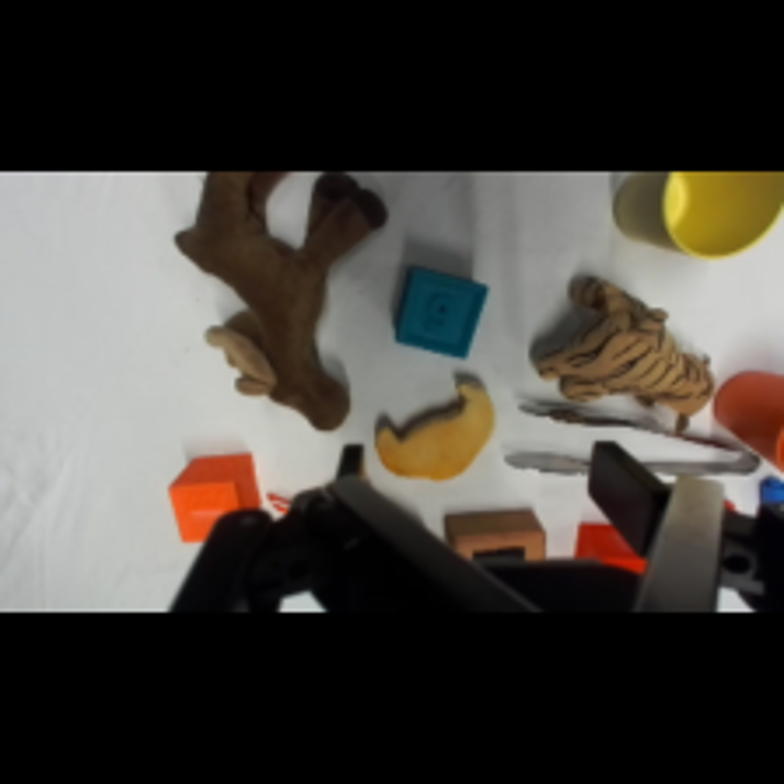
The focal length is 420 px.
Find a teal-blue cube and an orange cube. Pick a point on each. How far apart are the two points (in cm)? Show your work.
Teal-blue cube: pixel (439, 313), depth: about 31.5 cm
Orange cube: pixel (208, 491), depth: about 35.2 cm
Gap in the image plane: about 23.5 cm
Depth gap = 35.2 - 31.5 = 3.7 cm
Straight-line distance = sqrt(gap in the image plane^2 + depth gap^2) = sqrt(23.5^2 + 3.7^2) = 23.8 cm
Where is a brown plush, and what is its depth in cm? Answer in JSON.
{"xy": [631, 351], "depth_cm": 30.4}
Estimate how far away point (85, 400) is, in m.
0.379
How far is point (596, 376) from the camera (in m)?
0.325
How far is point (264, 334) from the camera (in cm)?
31.8
